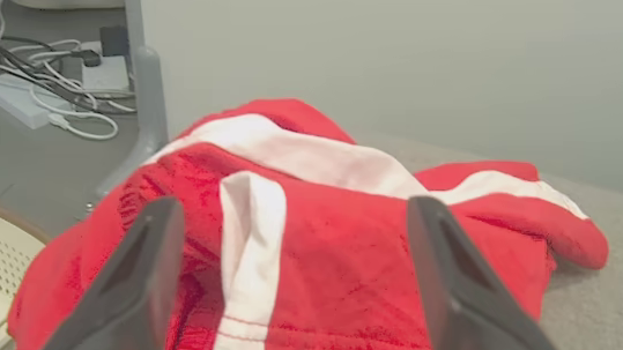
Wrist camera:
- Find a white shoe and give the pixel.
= no white shoe in view
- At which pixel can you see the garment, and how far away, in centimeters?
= column 316, row 311, 18 cm
